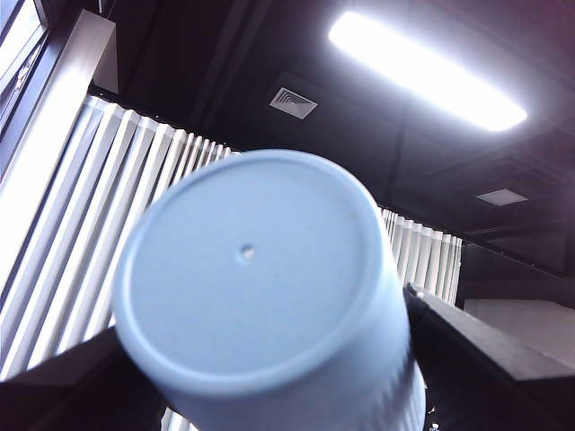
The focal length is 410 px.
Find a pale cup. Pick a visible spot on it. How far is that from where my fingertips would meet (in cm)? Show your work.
Where the fingertips would meet: at (293, 298), depth ≈ 13.3 cm
Pale cup: at (252, 279), depth ≈ 8.5 cm
Ahead = object depth − fingertip depth = 8.5 − 13.3 = -4.8 cm
Right of the fingertips ≈ -0.9 cm
Down from the fingertips ≈ -1.4 cm
Straight-line distance = √(ahead² + right² + down²) = √((-4.8)² + (-0.9)² + (-1.4)²) = 5.1 cm
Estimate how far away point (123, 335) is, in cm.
8.3
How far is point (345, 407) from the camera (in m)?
0.082
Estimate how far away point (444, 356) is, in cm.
10.4
